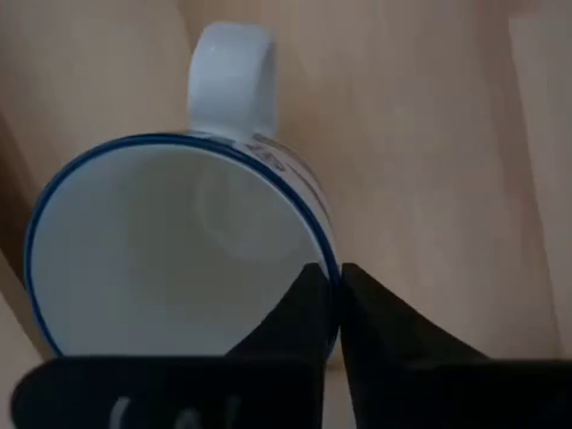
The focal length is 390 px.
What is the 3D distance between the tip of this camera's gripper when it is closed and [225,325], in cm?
3.8

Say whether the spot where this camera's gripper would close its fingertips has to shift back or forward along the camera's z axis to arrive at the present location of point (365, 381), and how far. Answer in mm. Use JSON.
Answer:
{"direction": "back", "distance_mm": 34}

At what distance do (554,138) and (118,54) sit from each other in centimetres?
20.3

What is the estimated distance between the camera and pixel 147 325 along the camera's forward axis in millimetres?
116

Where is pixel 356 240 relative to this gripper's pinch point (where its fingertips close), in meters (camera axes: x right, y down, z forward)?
(0.021, -0.007, 0.084)

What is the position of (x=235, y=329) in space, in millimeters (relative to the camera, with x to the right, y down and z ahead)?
(-16, 36, 120)

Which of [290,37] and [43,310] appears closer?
[43,310]

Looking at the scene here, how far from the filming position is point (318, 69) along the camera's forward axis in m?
0.173

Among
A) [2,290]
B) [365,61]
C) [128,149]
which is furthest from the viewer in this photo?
[2,290]

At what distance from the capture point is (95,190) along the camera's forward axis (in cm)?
10.3

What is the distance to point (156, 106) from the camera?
7.22 inches

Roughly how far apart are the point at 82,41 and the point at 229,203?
4.51 inches

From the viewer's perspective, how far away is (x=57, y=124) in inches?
7.47

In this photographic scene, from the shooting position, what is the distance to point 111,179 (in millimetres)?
103

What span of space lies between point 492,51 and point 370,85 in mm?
54

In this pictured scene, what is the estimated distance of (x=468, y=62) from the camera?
0.166 m

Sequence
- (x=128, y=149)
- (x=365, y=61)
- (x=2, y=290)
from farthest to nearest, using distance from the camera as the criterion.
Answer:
(x=2, y=290) > (x=365, y=61) > (x=128, y=149)

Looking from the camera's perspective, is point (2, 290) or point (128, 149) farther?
point (2, 290)

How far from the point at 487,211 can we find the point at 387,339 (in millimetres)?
145

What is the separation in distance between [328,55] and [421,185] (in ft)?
0.242

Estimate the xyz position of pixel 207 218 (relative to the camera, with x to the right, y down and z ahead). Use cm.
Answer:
(-2.6, 0.1, 13.2)

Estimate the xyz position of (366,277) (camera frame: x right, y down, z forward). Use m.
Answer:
(0.020, 0.015, 0.093)

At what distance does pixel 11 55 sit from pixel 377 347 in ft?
0.682

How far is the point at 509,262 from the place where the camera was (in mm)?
189

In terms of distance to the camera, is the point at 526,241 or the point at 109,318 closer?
the point at 109,318

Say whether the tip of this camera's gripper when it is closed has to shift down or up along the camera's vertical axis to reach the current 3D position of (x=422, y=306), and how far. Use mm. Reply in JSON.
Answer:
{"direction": "down", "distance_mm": 29}

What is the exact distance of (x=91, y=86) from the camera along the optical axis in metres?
0.183
